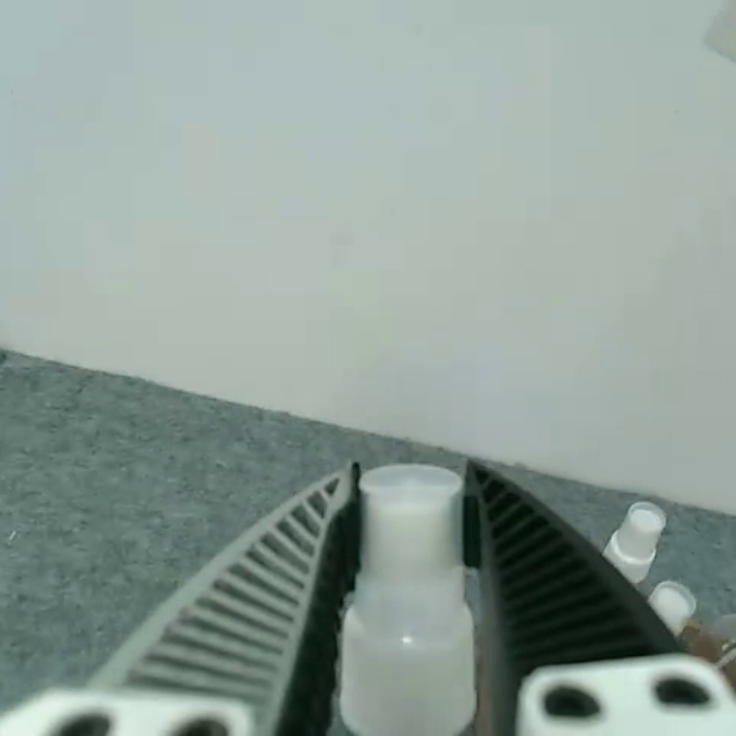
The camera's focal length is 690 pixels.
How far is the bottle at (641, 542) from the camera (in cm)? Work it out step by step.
Physical size ≈ 1.8 cm
Edges: (619, 529), (654, 550)
Size in pixels = √((654 - 619)² + (550 - 529)²) = 41 px
Depth = focal length · physical size / size in pixels = 690 · 1.8 / 41 = 30.3 cm
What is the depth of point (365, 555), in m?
0.13
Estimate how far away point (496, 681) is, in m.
0.08
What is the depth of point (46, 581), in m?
0.33
